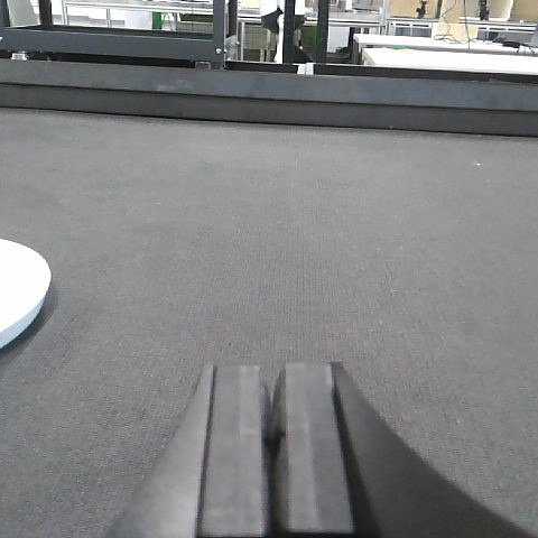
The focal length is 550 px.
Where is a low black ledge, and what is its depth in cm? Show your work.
Position in the image: (135, 90)
Endpoints: (266, 123), (269, 72)
Span in the image = sqrt((269 - 266)^2 + (123 - 72)^2) = 51 px
True span ≈ 8.3 cm
Distance = focal length * true span / span in the image = 550 * 8.3 / 51 = 89.5 cm
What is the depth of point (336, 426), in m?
0.09
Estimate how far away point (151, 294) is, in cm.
42.6
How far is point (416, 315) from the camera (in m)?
0.42
